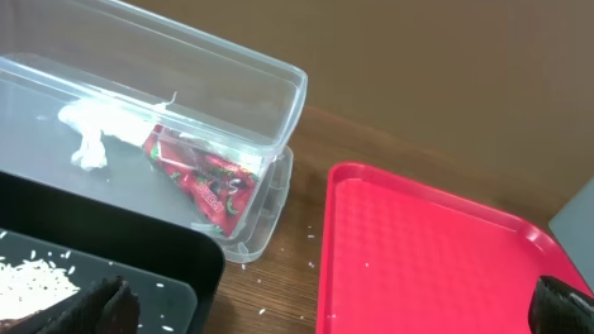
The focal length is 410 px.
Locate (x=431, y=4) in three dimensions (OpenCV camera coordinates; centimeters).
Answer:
(17.7, -21.4, 51.9)

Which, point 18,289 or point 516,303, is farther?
point 516,303

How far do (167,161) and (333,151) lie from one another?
0.758 ft

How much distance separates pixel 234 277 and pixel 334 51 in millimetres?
366

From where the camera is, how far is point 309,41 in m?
0.568

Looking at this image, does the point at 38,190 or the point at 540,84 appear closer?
the point at 38,190

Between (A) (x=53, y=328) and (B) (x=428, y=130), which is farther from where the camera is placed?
(B) (x=428, y=130)

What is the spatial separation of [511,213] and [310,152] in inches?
11.18

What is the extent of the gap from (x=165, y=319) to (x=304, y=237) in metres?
0.141

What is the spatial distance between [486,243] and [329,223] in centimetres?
19.4

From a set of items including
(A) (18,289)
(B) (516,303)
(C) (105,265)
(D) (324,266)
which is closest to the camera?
(A) (18,289)

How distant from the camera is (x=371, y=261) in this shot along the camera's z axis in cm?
37.1

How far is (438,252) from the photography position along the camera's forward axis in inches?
16.20

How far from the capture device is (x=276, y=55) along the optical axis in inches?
23.03

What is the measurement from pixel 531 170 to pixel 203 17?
54.4cm

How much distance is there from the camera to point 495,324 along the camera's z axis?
350mm

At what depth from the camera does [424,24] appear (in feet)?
1.750

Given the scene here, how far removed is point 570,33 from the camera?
0.509 meters

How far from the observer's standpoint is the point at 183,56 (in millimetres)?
438

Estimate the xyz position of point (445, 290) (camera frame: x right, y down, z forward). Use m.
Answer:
(0.136, 0.113, 0.368)

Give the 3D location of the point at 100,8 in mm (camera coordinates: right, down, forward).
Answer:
(-198, -162, 429)

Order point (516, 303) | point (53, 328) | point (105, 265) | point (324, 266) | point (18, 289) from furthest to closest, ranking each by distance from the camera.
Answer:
point (516, 303) → point (324, 266) → point (105, 265) → point (18, 289) → point (53, 328)

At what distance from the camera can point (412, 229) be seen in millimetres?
431
